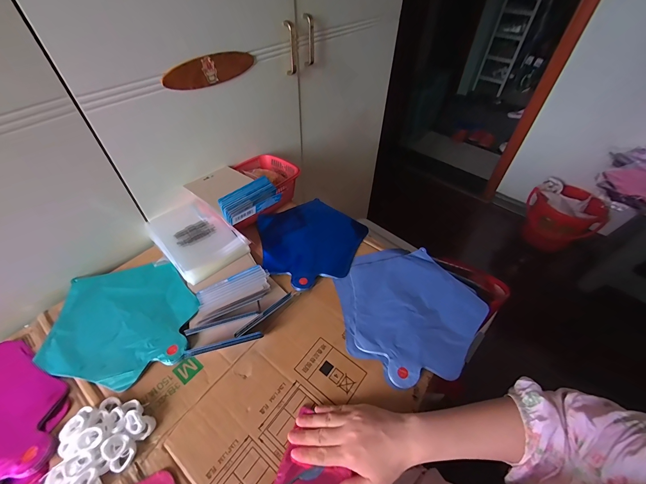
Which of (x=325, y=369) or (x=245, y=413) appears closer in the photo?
(x=245, y=413)

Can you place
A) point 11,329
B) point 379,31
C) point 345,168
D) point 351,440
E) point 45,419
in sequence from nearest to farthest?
1. point 351,440
2. point 45,419
3. point 11,329
4. point 379,31
5. point 345,168

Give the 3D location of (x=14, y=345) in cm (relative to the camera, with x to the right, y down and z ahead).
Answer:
(-49.8, 16.7, 46.3)

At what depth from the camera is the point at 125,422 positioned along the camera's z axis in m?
0.367

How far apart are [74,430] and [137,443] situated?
0.077 m

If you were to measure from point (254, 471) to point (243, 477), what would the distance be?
1.3cm

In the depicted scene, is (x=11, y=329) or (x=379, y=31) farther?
(x=379, y=31)

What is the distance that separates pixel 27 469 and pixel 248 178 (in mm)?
556

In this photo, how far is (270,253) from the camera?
59.1 centimetres

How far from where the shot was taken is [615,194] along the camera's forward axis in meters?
1.448

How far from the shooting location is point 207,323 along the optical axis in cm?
46.2

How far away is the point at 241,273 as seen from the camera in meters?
0.523

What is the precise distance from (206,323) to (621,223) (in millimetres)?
2725

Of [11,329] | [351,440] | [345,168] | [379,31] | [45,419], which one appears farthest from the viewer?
[345,168]

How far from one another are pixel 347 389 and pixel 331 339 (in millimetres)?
79

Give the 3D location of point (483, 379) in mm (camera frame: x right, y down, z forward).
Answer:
(833, 718, 1492)

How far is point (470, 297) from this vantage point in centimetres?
53.5

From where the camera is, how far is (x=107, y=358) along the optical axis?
0.440 meters

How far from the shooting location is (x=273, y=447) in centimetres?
37.3

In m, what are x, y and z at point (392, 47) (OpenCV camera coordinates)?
(0.244, -0.679, 1.003)

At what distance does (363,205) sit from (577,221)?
1557 mm

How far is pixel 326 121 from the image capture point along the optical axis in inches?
49.03

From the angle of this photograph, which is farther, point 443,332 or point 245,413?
point 443,332
